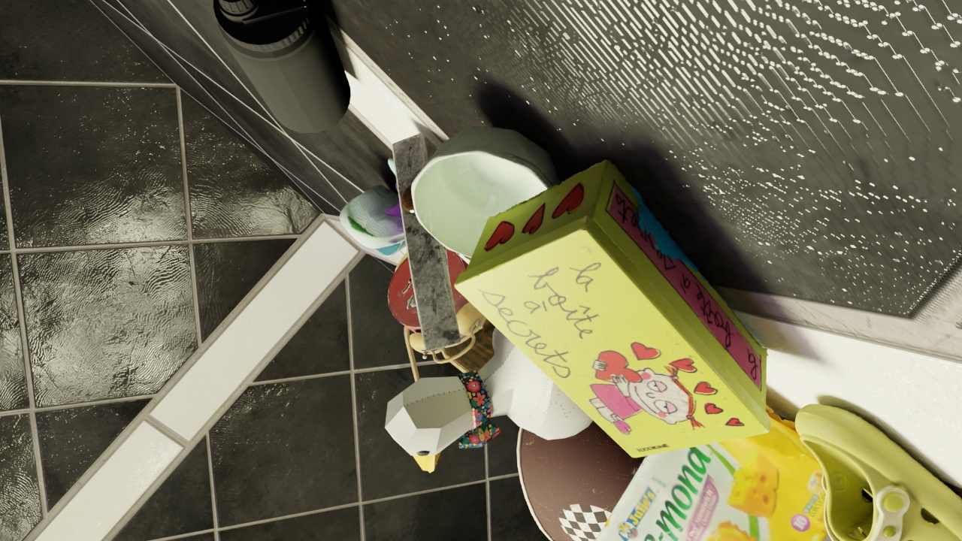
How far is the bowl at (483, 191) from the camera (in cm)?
53.3
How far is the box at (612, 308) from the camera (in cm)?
49.9
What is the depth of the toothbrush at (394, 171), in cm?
88.8
